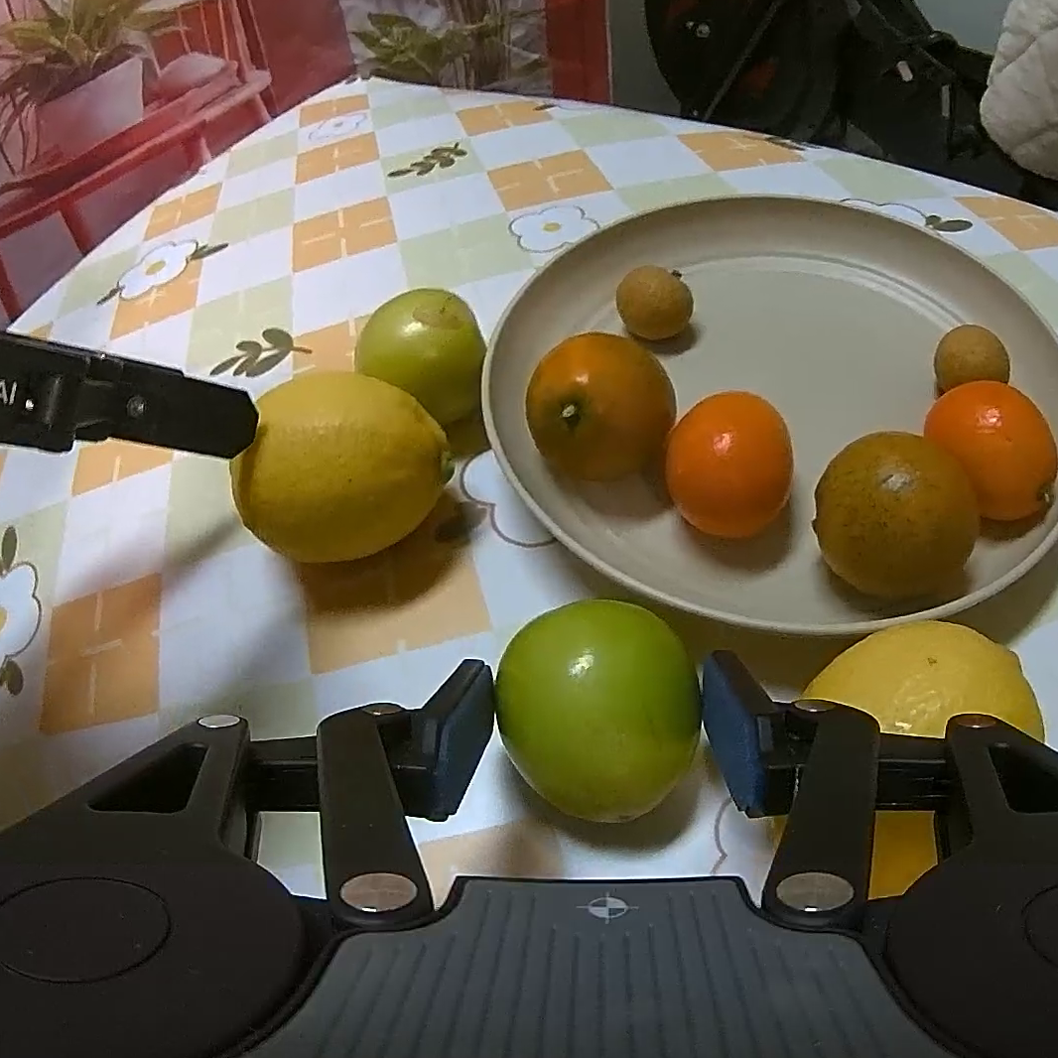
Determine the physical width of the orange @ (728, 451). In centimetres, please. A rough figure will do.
3 cm
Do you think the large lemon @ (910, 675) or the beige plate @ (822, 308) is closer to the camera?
the large lemon
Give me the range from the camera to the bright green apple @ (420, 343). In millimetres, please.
225 mm
